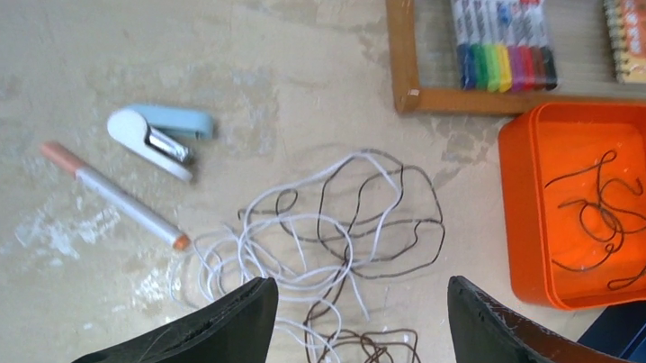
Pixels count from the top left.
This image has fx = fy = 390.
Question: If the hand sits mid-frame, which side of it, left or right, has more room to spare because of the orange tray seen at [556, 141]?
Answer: left

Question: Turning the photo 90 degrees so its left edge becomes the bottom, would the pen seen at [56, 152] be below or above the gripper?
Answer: below

